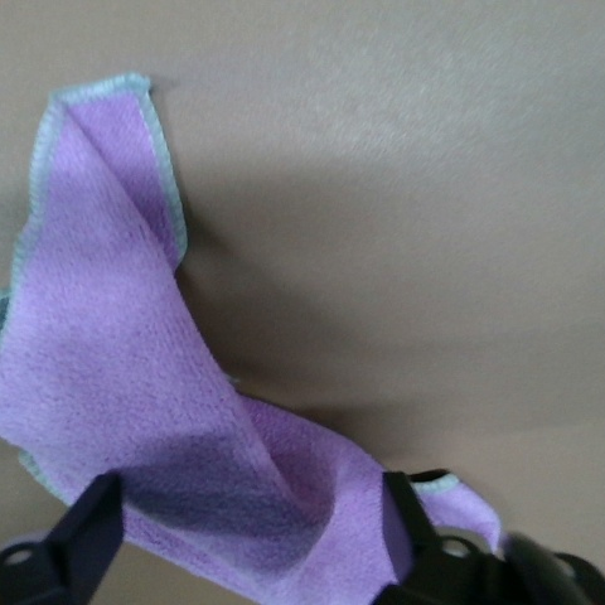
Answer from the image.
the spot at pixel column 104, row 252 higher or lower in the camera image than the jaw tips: Higher.
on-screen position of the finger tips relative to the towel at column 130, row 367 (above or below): Below.
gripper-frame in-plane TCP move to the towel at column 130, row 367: 3.3 cm to the left and 4.4 cm up.
